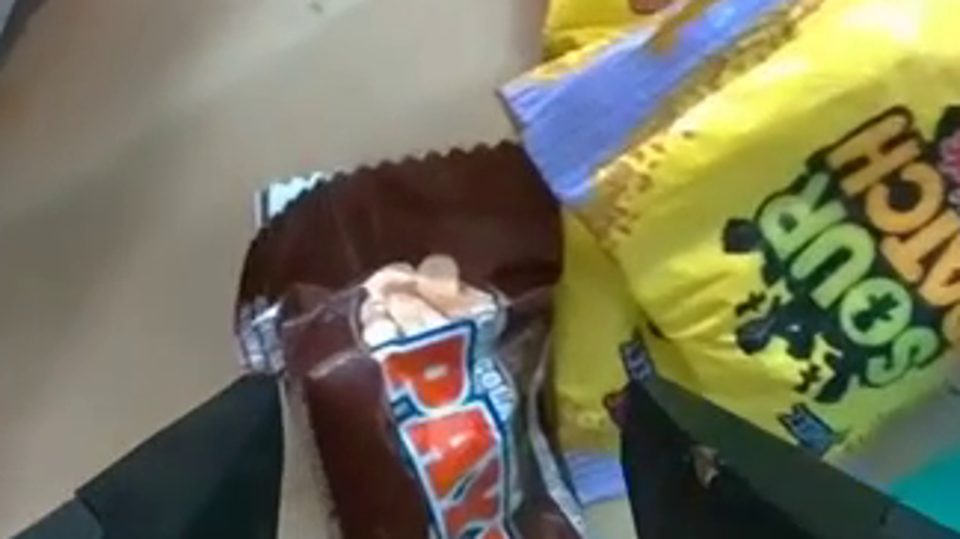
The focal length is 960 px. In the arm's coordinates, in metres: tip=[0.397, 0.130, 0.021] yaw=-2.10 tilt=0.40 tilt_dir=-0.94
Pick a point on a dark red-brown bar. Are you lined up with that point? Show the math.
Dark red-brown bar: pixel (466, 496)
Spot straight below the gripper: (464, 426)
Gap right in the image ≈ 0.000 m
Gap up in the image ≈ -0.008 m
Image right, in the arm's axes = (cos(yaw), sin(yaw)) = (cos(-2.10), sin(-2.10)) = (-0.505, -0.863)
Image up, in the arm's axes = (-sin(yaw), cos(yaw)) = (0.863, -0.505)
Move = gap right · image right + gap up · image up = 0.000 · (-0.505, -0.863) + (-0.008) · (0.863, -0.505) = (-0.007, 0.004) m
Goal = tip + move = (0.397, 0.130) + (-0.007, 0.004) = (0.390, 0.134) m
Length of the move = √((-0.007)² + 0.004²) = 0.008 m
Lined up (within 0.02 m)? 0.008 < 0.02, so yes
